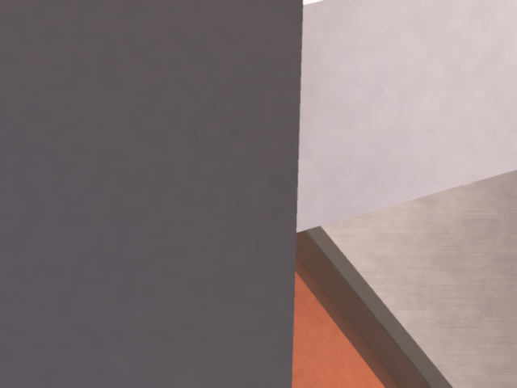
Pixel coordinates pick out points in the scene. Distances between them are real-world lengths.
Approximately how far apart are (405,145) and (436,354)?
0.47 metres

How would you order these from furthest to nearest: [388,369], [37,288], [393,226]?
[393,226] > [388,369] > [37,288]

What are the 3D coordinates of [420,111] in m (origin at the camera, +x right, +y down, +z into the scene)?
(0.072, -0.037, 0.731)

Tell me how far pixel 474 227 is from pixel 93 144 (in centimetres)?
71.4

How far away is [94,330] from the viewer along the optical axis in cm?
68.3

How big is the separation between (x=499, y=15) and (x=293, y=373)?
43.3 centimetres

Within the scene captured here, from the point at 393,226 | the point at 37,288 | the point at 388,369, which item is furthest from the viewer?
the point at 393,226

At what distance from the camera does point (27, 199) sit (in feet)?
2.07

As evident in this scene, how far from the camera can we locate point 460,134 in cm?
75.0

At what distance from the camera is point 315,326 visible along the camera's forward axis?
1036mm

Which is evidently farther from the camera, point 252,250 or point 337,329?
point 337,329

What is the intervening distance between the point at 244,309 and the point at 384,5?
5.73 inches

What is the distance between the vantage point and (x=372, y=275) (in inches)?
49.29

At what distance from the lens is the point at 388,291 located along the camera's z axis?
1237 mm

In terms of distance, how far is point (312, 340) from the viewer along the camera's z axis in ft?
3.44

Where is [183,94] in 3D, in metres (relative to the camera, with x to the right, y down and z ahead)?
(-0.029, -0.039, 0.635)

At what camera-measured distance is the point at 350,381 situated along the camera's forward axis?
1005 millimetres

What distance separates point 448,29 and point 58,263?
199 mm

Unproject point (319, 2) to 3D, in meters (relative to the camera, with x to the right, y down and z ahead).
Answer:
(0.025, -0.079, 0.671)

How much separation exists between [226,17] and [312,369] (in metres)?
0.48

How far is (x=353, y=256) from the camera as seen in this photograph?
1270mm

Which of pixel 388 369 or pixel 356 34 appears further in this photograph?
pixel 388 369
